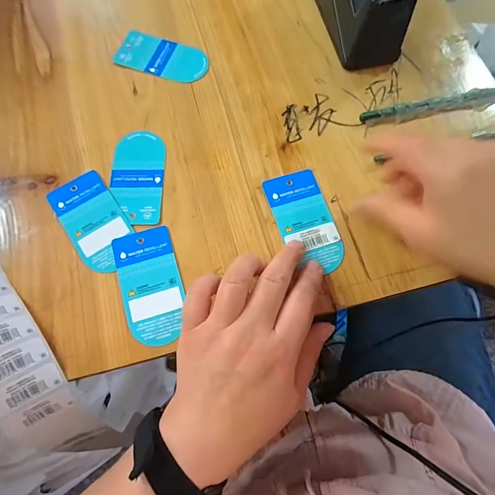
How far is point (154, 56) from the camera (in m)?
0.344
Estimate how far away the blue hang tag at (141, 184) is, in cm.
30.2
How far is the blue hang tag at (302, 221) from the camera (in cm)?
29.0
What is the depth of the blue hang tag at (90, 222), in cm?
28.7
